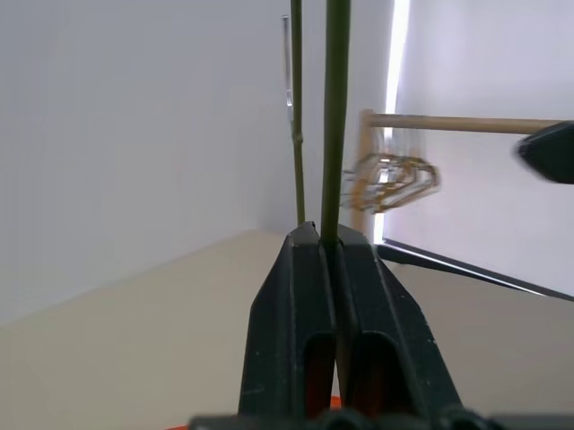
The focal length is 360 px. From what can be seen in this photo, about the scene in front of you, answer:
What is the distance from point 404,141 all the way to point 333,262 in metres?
0.761

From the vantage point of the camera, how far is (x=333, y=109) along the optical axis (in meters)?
0.065

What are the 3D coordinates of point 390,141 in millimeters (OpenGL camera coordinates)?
(231, 163, -784)

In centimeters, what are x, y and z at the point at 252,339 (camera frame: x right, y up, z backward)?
(-0.6, -2.2, -6.3)

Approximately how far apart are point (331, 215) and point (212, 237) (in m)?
0.719

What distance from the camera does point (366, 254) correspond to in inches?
2.86

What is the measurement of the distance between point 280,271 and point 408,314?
2.6 centimetres

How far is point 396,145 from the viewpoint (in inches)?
30.69

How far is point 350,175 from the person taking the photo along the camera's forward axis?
0.741 meters

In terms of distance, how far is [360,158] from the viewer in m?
0.791

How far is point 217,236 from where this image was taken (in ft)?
2.580

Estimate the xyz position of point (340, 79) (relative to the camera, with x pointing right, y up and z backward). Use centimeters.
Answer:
(0.9, 2.4, -6.2)

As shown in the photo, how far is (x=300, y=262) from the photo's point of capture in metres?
0.072

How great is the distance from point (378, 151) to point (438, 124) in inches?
5.34

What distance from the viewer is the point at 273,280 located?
7.2cm

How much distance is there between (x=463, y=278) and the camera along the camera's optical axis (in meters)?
0.703
